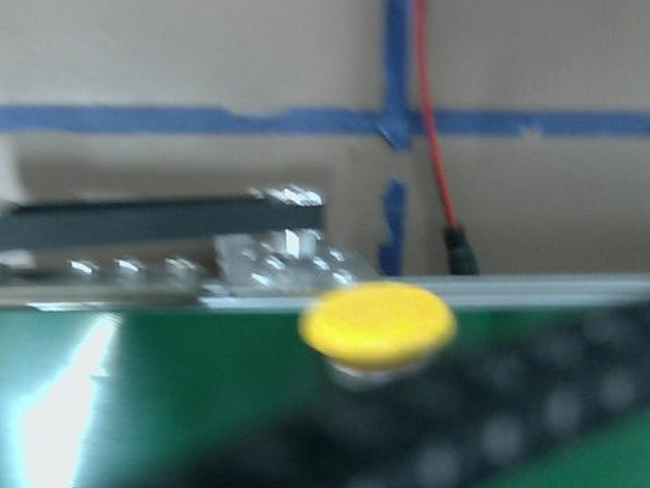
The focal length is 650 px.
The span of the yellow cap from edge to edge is 26 mm.
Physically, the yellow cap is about 45 mm in length.
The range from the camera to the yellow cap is 187 mm.
